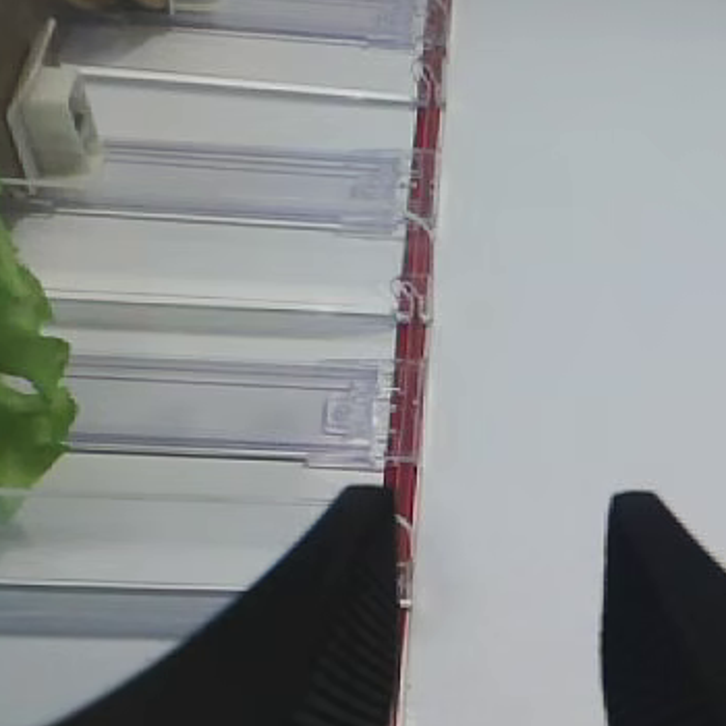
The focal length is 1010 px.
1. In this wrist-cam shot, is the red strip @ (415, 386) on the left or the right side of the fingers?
I'm going with left.
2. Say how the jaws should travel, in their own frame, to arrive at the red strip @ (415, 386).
It's 1.2 inches left, 2.9 inches down and 8.1 inches forward.
